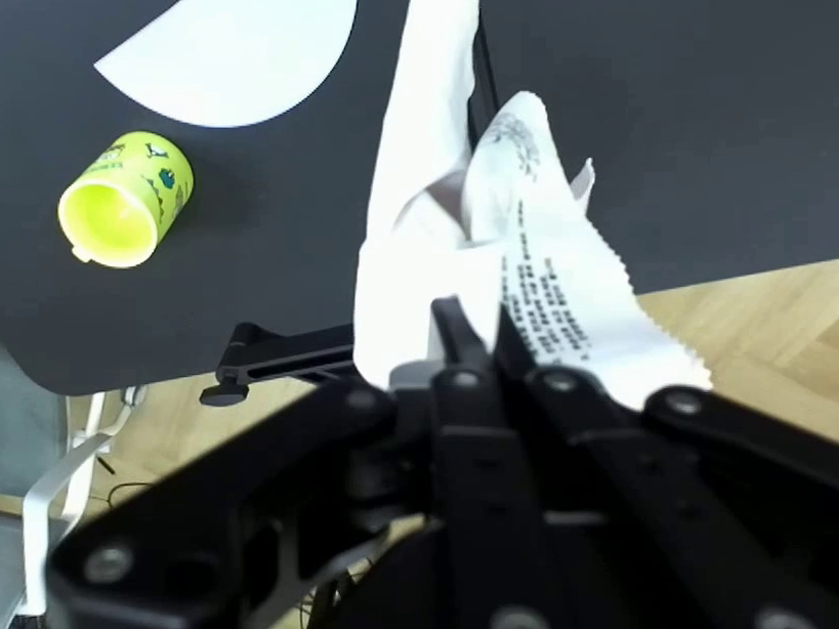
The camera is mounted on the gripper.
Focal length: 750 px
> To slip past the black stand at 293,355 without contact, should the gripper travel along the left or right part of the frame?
Right.
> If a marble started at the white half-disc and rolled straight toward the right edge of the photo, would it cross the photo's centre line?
Yes.
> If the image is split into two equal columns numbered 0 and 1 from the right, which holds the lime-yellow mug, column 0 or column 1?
Column 1.
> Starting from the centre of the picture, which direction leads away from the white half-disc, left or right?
Right.
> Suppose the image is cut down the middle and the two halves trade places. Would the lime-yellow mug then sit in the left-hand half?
No.
